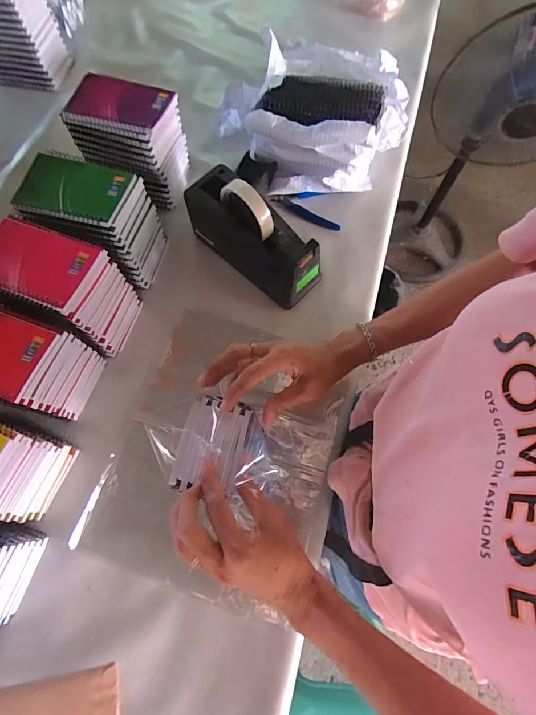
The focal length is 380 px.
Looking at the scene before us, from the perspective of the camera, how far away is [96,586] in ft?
1.40

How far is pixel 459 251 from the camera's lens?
4.702ft

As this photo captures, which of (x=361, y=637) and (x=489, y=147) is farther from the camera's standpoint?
(x=489, y=147)

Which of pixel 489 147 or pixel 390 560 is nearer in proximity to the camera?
pixel 390 560

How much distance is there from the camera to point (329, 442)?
0.49 m

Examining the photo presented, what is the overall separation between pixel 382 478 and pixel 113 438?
0.34 meters

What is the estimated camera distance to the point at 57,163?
45.4 centimetres

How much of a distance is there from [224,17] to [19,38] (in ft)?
1.24

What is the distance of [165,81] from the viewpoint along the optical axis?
2.351ft

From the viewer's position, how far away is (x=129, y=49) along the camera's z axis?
725 mm

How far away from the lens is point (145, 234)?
513mm

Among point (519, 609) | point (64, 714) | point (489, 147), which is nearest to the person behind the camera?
point (519, 609)

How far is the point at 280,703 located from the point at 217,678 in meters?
0.07

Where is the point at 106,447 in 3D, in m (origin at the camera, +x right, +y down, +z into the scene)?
(-0.205, 0.114, 0.485)

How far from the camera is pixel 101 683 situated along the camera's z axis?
15.53 inches

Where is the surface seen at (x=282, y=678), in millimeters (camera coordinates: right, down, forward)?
(15, 339, 402)

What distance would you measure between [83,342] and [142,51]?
2.037 ft

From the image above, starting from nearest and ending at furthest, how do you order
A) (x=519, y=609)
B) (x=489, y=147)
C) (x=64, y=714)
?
1. (x=519, y=609)
2. (x=64, y=714)
3. (x=489, y=147)

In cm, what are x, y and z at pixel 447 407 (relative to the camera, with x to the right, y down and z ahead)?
(12.2, 3.4, 25.8)

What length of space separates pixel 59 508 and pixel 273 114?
58.0 cm

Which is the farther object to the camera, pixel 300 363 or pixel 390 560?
pixel 300 363

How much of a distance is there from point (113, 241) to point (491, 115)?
3.049 feet

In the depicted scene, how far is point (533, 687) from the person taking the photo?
0.18 m
